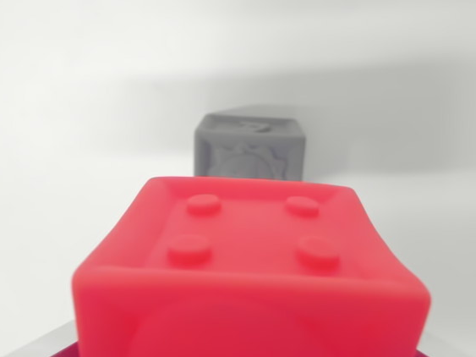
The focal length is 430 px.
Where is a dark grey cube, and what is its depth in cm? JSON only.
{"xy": [235, 145], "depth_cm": 21.3}
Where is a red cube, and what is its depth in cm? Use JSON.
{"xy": [224, 281], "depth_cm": 6.7}
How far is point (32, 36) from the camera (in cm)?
25.0
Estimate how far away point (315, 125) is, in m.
0.260
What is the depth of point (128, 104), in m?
0.260
